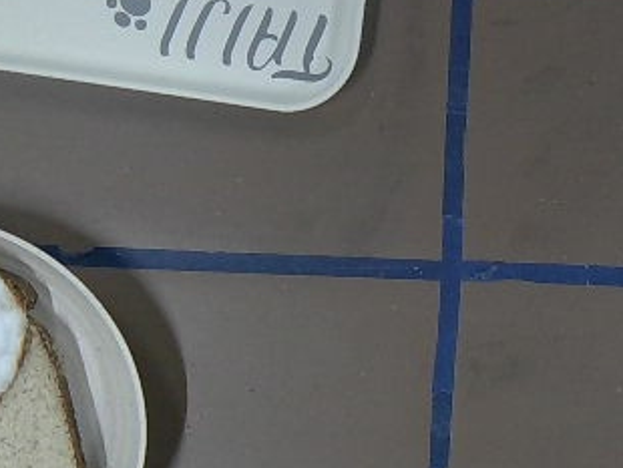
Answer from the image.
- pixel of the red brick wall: No red brick wall in view
- the plate @ column 117, row 418 / the point at column 414, row 153 distance: 7.6 inches
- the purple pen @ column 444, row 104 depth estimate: No purple pen in this image
